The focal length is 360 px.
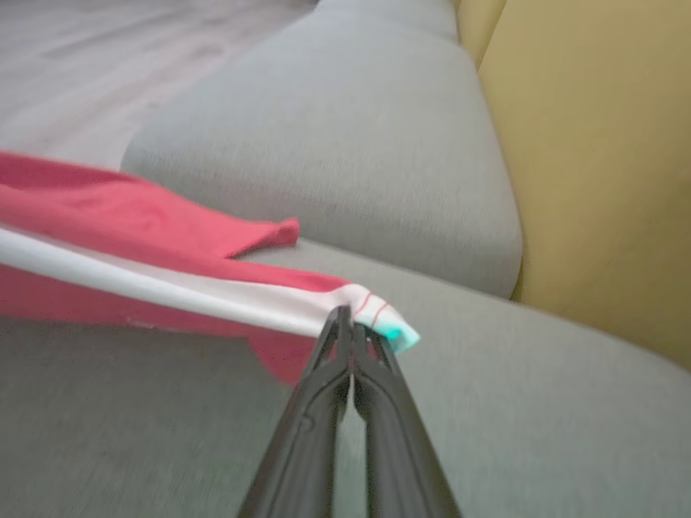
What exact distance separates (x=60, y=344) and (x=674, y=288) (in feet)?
1.761

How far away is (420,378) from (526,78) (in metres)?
0.747

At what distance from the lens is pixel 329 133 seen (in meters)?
0.504

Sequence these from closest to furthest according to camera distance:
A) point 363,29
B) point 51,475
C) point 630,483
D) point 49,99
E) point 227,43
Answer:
point 51,475 → point 630,483 → point 363,29 → point 49,99 → point 227,43

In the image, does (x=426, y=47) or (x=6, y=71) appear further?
(x=6, y=71)

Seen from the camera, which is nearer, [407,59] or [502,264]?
[502,264]

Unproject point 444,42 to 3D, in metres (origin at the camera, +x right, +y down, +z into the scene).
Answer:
(0.305, -0.664, 1.136)

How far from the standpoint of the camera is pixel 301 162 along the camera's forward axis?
45.9cm

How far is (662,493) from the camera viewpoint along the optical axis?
8.17 inches

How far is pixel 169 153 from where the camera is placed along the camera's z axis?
0.449 meters

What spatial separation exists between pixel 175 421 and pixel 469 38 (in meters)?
1.610

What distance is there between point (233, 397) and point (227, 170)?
1.064 ft

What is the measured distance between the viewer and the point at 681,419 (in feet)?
0.871

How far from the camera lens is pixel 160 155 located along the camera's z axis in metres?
0.448

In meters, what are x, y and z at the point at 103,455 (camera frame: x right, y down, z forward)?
(-0.115, 0.093, 0.159)

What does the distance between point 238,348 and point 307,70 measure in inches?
23.22

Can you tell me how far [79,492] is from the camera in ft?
0.479

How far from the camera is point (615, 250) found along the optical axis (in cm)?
37.6

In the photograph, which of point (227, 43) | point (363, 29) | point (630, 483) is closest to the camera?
point (630, 483)

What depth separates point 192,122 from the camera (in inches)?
18.78

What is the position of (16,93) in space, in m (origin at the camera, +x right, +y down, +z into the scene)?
(-1.051, -0.532, 1.140)

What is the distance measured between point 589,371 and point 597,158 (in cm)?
27.0

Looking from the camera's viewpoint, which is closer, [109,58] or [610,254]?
[610,254]
